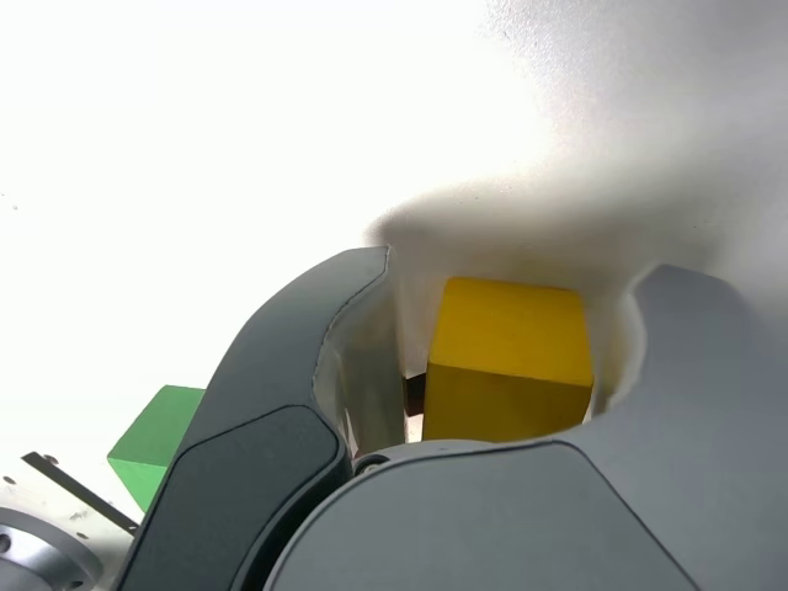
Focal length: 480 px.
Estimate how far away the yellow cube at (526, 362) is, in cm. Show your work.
True size ~ 4.0 cm
Opposite edges: (428, 357), (591, 366)
Size in the image = sqrt((591 - 428)**2 + (366 - 357)**2) = 163 px
Distance = focal length * true size / size in the image = 480 * 4.0 / 163 = 11.8 cm
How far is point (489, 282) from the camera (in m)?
0.15
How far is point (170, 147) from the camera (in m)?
0.14
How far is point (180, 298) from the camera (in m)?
0.18
